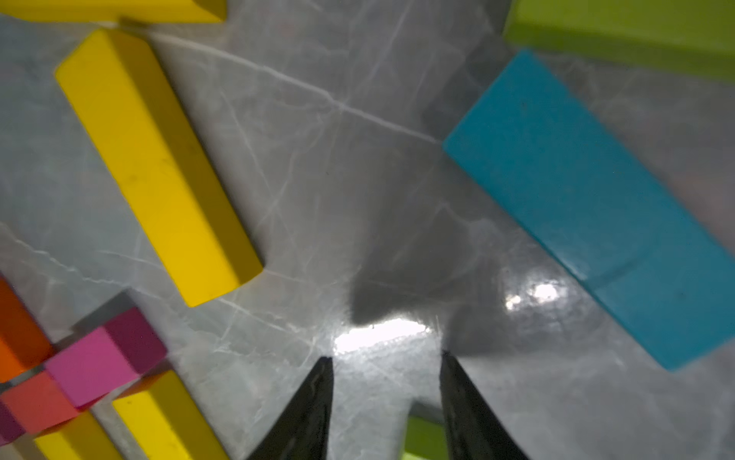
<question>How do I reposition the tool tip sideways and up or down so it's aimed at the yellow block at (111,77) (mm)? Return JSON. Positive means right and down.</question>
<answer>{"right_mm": -91, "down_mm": -90}</answer>
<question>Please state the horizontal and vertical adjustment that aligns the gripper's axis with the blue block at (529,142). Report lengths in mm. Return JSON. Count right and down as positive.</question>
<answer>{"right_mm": 40, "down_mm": -76}</answer>
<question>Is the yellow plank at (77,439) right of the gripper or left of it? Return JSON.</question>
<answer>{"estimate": "left"}</answer>
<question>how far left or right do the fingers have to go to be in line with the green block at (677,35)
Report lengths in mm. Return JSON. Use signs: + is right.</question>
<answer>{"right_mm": 66}</answer>
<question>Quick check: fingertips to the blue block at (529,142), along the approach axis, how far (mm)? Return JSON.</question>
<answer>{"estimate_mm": 7}</answer>
